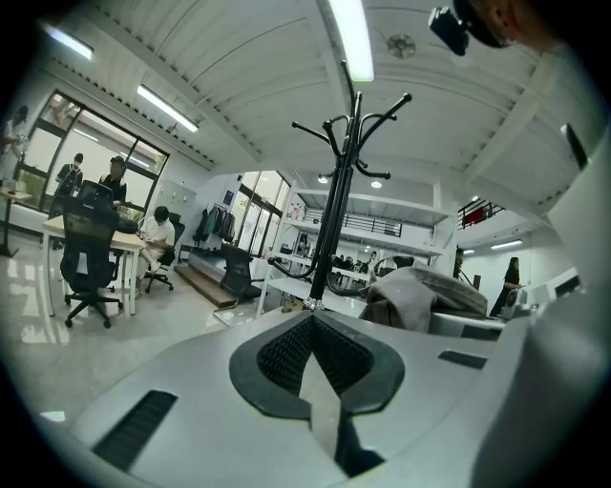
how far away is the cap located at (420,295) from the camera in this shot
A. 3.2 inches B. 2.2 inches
A

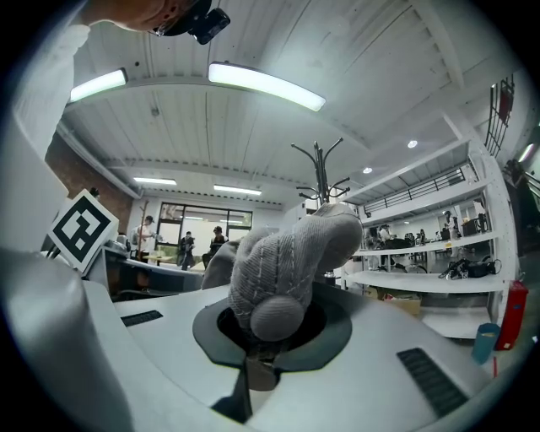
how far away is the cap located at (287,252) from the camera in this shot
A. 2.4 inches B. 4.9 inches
A

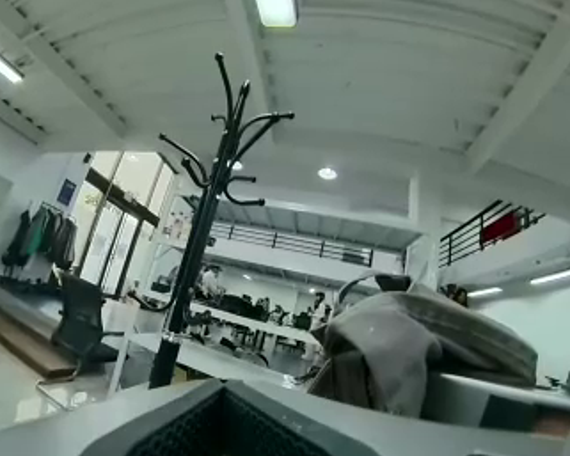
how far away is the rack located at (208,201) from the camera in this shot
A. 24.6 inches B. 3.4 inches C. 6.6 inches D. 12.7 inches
A

